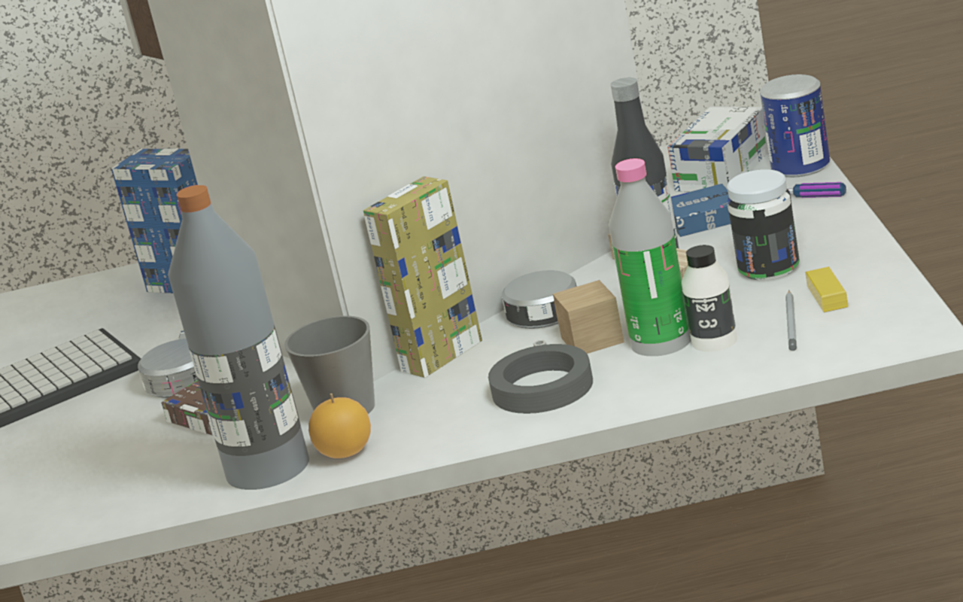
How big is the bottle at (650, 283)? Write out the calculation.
Real size ≈ 21.2 cm
Edges: (629, 159), (663, 354)
Size in the image = √((663 − 629)² + (354 − 159)²) = 198 px
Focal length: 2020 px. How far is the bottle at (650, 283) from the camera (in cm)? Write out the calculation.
Distance from the camera = focal length × real size / size in the image = 2020 × 21.2 / 198 = 216.3 cm
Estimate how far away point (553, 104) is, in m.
2.301
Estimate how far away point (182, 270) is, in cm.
195.7
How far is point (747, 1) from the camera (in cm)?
285.8
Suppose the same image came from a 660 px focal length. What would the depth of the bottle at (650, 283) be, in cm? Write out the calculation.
Distance from the camera = focal length × real size / size in the image = 660 × 21.2 / 198 = 70.7 cm
